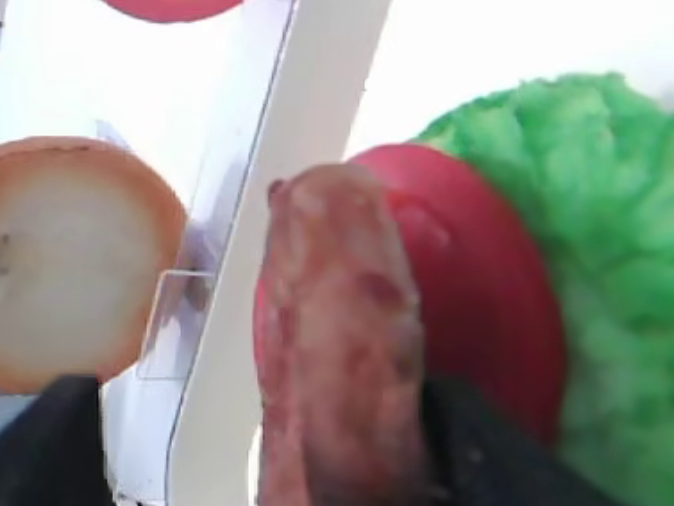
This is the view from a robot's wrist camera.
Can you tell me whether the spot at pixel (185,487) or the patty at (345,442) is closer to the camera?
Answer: The patty at (345,442).
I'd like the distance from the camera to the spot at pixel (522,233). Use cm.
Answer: I'd say 15.4 cm.
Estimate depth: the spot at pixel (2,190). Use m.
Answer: About 0.271 m.
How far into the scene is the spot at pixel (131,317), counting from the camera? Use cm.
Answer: Close to 30.6 cm.
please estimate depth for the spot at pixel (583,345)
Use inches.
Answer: 5.7 in or so.
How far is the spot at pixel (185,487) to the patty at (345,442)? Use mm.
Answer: Roughly 179 mm in a straight line.
